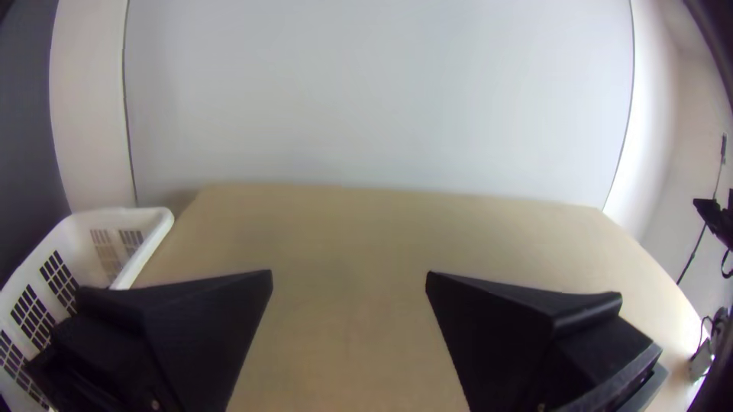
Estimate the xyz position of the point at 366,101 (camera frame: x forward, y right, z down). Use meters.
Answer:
(0.580, 0.044, -0.258)

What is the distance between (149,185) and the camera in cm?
64.4

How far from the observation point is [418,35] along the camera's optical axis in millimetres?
504

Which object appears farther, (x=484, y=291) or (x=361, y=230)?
(x=361, y=230)

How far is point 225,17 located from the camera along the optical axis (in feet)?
1.494

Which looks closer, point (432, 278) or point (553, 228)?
point (432, 278)

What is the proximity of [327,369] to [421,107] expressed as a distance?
0.585 meters

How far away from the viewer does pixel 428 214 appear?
0.492 metres

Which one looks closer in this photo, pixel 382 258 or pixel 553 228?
pixel 382 258

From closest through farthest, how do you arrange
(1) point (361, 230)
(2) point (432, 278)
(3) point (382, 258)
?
(2) point (432, 278) → (3) point (382, 258) → (1) point (361, 230)

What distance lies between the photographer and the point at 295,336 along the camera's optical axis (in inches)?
9.40

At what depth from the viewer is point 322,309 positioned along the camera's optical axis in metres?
0.274

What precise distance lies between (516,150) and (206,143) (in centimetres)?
86.9

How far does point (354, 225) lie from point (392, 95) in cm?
34.0

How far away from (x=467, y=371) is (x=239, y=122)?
65.9 centimetres

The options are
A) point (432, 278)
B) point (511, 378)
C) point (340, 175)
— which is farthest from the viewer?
point (340, 175)

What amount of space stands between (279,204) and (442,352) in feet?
1.212

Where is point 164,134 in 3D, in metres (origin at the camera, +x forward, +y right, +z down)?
(0.580, -0.509, -0.212)

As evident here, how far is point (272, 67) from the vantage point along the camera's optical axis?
1.737ft

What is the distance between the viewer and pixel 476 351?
0.220ft

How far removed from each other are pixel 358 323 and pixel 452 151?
0.545m

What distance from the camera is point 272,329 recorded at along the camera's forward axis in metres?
0.241

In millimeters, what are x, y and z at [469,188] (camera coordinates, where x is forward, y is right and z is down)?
(700, 348, -66)
